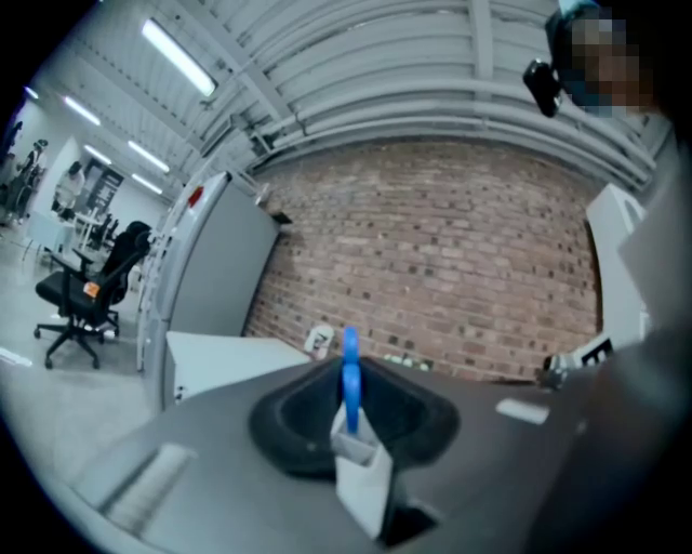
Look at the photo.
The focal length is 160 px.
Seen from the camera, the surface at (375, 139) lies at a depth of 46.9 inches.
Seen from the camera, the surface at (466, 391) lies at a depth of 1.8 inches.
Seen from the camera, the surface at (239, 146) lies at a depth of 61.1 inches.
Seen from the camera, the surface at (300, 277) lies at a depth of 39.5 inches.
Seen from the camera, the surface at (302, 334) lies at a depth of 34.5 inches.
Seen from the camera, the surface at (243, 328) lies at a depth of 42.1 inches.
